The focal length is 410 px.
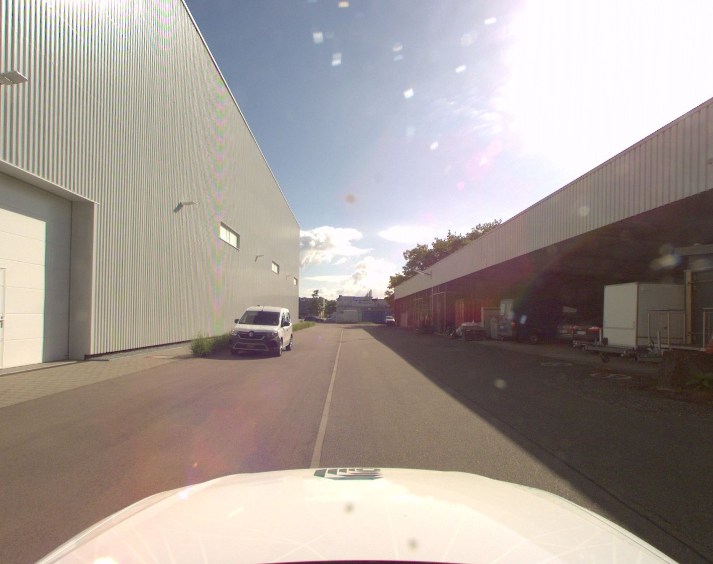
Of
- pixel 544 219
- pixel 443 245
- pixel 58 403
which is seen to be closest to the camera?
pixel 58 403

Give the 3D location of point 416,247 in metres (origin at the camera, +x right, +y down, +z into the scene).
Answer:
(10.32, -5.70, 72.09)

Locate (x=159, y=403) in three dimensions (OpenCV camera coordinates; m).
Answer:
(-3.24, 1.97, 6.44)

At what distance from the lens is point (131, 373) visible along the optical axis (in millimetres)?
9147

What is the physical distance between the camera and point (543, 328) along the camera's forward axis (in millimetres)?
20377

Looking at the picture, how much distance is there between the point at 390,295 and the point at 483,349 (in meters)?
53.6

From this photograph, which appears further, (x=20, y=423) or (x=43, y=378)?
(x=43, y=378)

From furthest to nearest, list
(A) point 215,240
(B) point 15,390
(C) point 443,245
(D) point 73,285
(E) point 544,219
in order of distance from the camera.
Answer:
(C) point 443,245
(A) point 215,240
(E) point 544,219
(D) point 73,285
(B) point 15,390

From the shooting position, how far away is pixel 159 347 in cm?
1531

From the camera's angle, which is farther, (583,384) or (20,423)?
(583,384)

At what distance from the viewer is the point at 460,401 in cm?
698

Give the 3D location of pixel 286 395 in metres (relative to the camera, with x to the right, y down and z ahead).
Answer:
(-1.35, 2.17, 7.67)

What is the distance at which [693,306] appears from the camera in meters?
11.2

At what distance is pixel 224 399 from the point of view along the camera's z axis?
22.9 ft

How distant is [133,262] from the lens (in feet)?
44.1

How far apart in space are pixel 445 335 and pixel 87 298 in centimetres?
2339

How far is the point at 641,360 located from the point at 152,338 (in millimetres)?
15202

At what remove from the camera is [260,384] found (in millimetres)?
8557

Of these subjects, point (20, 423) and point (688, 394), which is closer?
point (20, 423)

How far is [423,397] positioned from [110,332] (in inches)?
388

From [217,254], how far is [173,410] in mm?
17284

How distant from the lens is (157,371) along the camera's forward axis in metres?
9.69

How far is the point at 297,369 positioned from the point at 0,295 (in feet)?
23.3
